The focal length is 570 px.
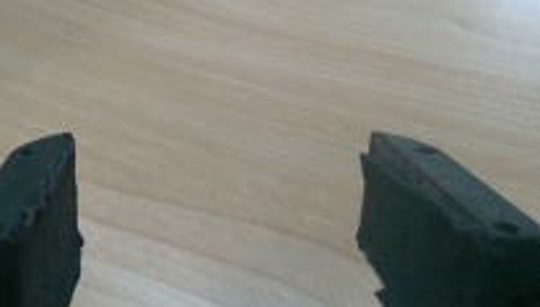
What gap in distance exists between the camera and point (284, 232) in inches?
5.90

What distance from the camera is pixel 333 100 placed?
0.18 m

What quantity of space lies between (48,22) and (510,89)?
166mm

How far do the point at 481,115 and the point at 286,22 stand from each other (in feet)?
0.24

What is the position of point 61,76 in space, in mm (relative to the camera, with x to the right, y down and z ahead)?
(-75, -28, 194)

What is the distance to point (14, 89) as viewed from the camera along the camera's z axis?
191 mm

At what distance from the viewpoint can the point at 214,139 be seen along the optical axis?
6.75 inches

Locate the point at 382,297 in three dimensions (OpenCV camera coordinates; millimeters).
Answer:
(17, 23, 94)

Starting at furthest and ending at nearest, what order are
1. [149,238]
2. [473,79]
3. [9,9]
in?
[9,9], [473,79], [149,238]

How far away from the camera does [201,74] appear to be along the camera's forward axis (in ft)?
0.63

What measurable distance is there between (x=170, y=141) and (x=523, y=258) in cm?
11.8

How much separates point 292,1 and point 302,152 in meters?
0.07

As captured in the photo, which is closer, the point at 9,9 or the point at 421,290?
the point at 421,290

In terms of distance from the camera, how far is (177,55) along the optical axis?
19.7 centimetres

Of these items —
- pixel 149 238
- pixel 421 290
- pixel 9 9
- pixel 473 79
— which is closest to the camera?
pixel 421 290

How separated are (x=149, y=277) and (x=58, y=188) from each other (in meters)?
0.07

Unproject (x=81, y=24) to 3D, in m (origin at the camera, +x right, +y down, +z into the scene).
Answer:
(-0.074, -0.051, 0.213)

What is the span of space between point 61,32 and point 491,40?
0.501 ft

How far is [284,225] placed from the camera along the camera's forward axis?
5.96 inches

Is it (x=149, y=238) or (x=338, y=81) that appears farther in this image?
(x=338, y=81)

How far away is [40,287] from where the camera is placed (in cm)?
7.0

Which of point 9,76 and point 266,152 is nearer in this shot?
point 266,152

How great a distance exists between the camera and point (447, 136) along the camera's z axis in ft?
0.55
